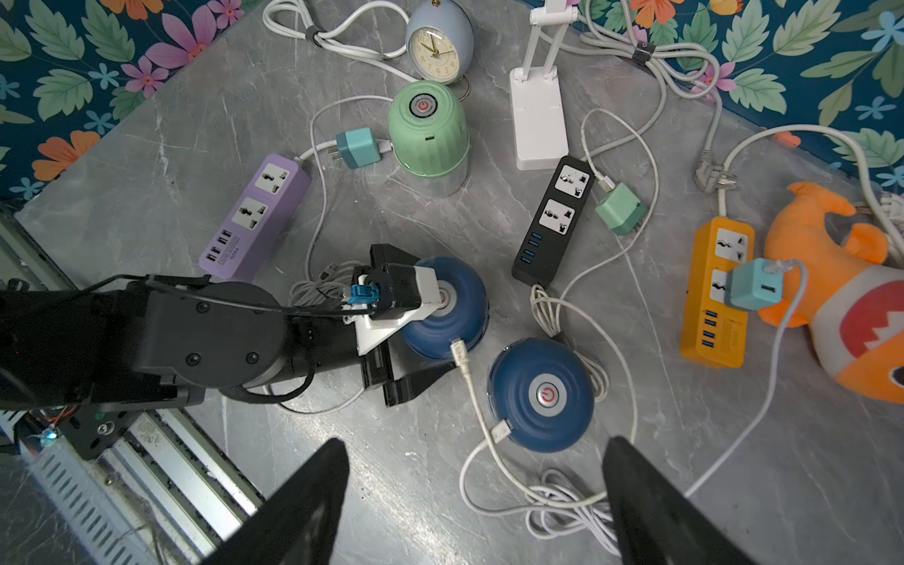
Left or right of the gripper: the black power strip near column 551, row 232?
Right
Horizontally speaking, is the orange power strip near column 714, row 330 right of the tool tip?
Yes
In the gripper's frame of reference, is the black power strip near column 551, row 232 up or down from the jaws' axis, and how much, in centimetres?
3.7 centimeters down
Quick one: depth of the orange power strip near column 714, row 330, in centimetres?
Approximately 33.8 centimeters
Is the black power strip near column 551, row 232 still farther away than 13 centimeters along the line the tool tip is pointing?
Yes
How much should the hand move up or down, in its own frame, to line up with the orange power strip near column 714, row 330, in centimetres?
11.3 centimeters down
